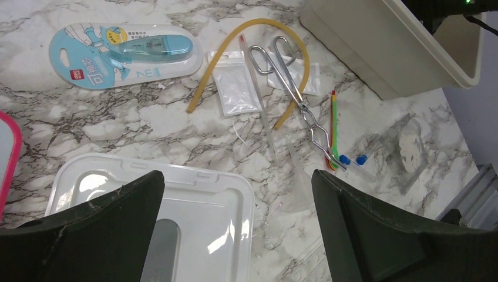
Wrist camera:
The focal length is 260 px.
To set a sponge in the same half of the image as the green stick seen at column 335, row 126, should the robot put it in the left or right half? Answer: Right.
Consider two statements: the blue packaged correction tape seen at column 126, row 49 is to the right of the green stick seen at column 335, row 126, and the blue packaged correction tape seen at column 126, row 49 is to the left of the green stick seen at column 335, row 126. Which statement holds, the second claim or the first claim? Answer: The second claim.
